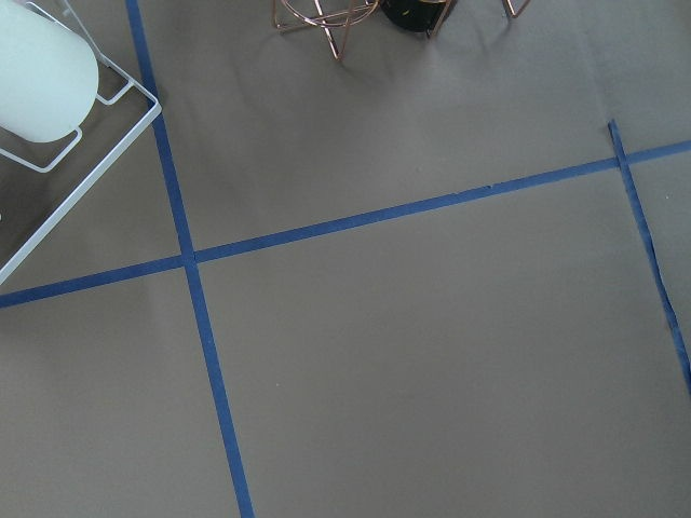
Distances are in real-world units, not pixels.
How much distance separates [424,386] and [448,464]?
66 millimetres

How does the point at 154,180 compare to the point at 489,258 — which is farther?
the point at 489,258

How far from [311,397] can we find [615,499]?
27.8 cm

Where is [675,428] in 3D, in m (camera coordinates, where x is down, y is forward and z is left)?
(0.149, 0.445, -0.293)

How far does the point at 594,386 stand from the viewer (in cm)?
43.9

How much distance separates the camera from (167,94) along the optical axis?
419 millimetres

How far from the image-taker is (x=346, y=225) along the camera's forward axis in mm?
427

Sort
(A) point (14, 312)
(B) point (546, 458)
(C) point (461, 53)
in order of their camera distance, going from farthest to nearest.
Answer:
1. (C) point (461, 53)
2. (B) point (546, 458)
3. (A) point (14, 312)

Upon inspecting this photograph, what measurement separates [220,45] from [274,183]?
5.07 inches

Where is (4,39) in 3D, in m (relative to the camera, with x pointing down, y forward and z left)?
(-0.121, 0.270, 0.185)

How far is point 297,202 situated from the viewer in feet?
1.39

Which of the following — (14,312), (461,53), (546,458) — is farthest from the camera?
(461,53)

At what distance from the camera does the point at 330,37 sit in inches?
17.40

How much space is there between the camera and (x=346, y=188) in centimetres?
43.0

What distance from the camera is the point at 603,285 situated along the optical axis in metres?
0.45

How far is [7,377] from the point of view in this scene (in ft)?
1.24

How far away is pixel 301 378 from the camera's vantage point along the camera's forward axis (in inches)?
16.02

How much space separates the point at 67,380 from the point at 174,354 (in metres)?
0.08

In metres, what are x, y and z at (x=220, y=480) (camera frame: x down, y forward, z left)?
(0.170, 0.389, 0.097)

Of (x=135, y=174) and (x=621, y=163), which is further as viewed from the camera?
(x=621, y=163)

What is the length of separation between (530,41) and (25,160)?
0.45 metres

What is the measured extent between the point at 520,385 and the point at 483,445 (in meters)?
0.06

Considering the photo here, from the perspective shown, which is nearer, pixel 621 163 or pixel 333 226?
pixel 333 226
